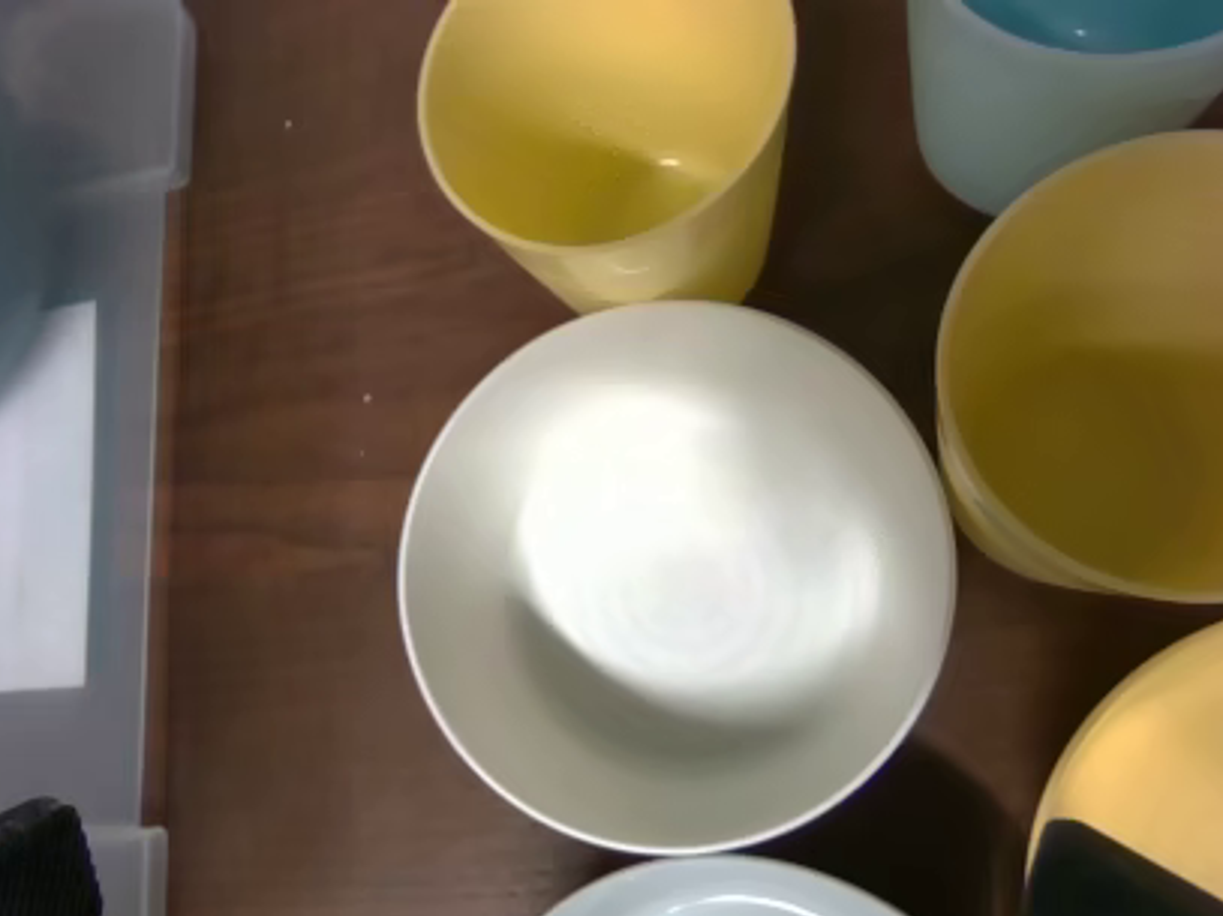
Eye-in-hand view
Does the width of the white bowl located at (677,551) exceed 20 cm? Return a boolean.
false

Judging by the image, which way, down or up, should the white bowl located at (677,551) go to reach the yellow cup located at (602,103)?
up

